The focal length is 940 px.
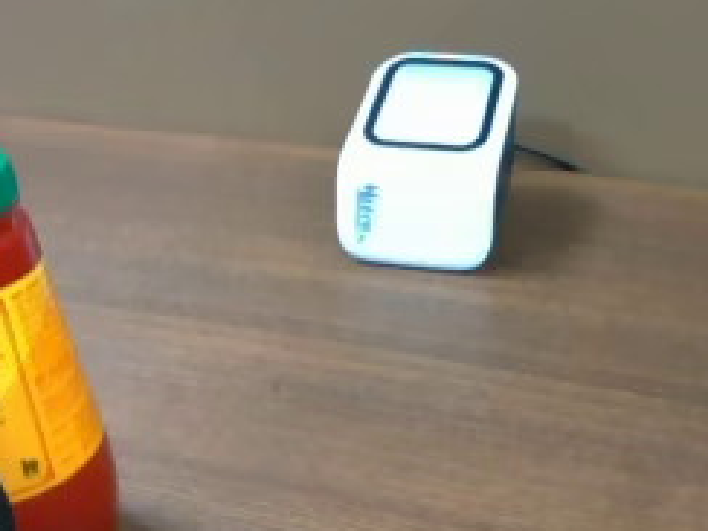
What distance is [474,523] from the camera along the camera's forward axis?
0.36m

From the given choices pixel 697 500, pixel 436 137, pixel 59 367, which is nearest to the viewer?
pixel 59 367

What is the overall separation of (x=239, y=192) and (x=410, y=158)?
161 mm

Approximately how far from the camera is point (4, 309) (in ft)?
0.96

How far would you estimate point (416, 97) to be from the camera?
551 millimetres

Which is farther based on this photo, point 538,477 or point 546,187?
point 546,187

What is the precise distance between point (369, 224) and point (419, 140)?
5.4cm

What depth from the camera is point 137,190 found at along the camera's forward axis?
2.121 ft

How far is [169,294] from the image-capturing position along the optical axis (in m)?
0.52

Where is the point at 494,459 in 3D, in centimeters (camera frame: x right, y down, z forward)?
(5.9, 7.9, 38.9)

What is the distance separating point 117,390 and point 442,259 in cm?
18.1

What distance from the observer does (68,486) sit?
0.33 metres

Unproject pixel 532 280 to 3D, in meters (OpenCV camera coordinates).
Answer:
(0.099, 0.008, 0.510)

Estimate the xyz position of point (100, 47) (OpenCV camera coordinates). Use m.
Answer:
(-0.190, -0.166, 0.729)

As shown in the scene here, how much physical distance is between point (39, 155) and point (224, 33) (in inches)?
6.37

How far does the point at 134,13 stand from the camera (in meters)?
0.70

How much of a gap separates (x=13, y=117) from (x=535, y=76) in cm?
43.3

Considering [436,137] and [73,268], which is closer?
[436,137]

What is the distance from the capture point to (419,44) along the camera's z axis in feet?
2.06

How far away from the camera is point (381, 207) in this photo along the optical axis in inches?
20.40

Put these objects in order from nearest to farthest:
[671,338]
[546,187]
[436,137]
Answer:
[671,338] → [436,137] → [546,187]

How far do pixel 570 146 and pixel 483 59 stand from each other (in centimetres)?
9.9

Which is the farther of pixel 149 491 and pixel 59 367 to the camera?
pixel 149 491
